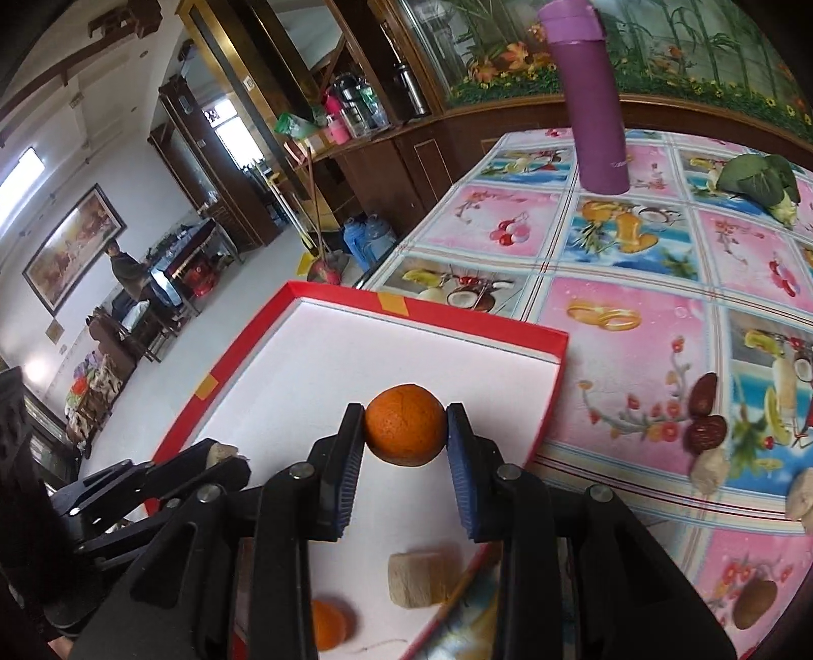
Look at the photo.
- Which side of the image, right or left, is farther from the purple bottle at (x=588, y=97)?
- Left
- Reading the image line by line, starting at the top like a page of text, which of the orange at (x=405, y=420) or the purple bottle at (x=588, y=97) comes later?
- The orange
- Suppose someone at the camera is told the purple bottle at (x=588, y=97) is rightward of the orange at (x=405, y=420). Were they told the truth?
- Yes
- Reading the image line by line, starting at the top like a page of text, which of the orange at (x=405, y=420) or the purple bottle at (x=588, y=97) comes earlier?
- The purple bottle
